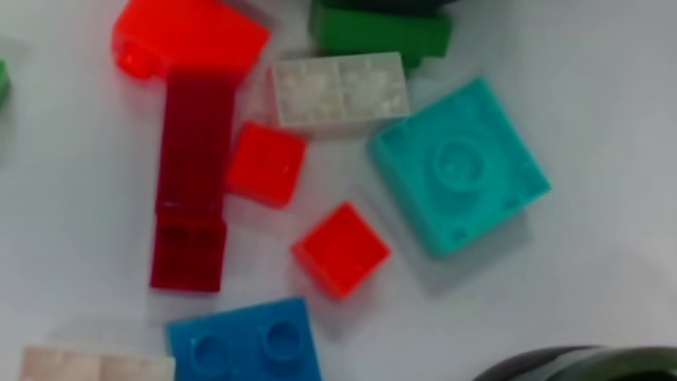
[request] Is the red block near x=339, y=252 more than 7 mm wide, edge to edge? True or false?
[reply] True.
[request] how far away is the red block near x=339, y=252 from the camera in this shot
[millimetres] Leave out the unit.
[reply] 198
